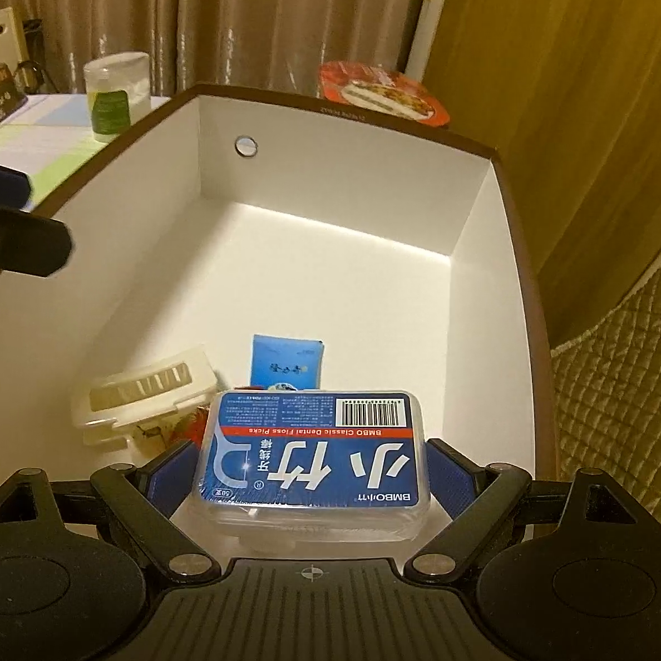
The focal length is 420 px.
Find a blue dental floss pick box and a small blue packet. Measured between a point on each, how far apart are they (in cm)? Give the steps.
Blue dental floss pick box: pixel (312, 450), depth: about 12.9 cm
Small blue packet: pixel (285, 361), depth: about 26.6 cm
Offset in the image plane: about 2.9 cm
Depth offset = 26.6 - 12.9 = 13.7 cm
Distance = sqrt(offset in the image plane^2 + depth offset^2) = sqrt(2.9^2 + 13.7^2) = 14.0 cm
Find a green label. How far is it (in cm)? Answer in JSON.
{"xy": [115, 96], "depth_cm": 38.1}
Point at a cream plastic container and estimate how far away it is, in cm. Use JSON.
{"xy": [145, 391], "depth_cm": 21.5}
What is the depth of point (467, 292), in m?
0.282
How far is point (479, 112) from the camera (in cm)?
47.4
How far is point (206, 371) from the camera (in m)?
0.228
